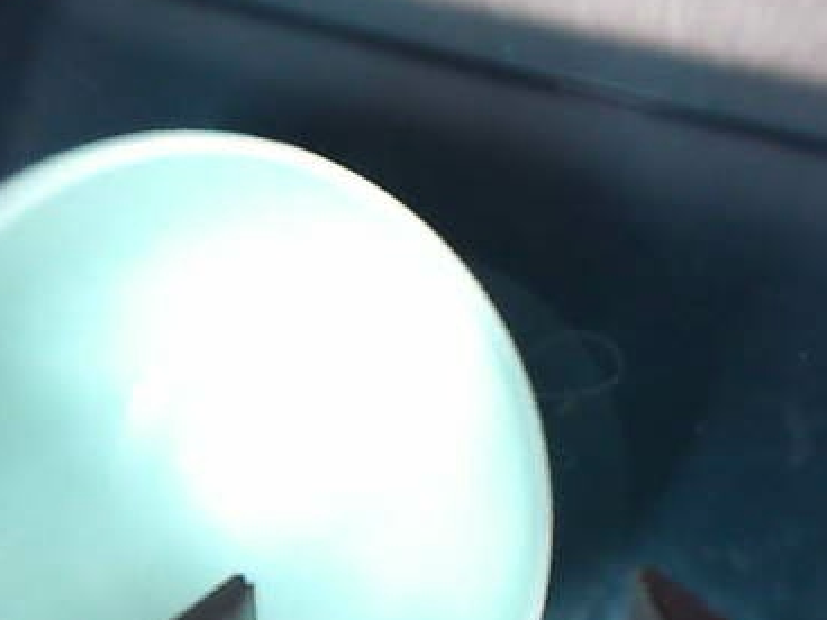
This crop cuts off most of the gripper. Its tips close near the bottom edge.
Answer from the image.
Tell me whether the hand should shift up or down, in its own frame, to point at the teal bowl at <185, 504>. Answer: Move down.
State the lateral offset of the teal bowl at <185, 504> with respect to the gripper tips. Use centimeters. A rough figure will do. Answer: About 5 cm left, I think.
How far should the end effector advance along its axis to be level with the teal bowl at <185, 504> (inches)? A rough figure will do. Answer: The teal bowl at <185, 504>: 3 in.
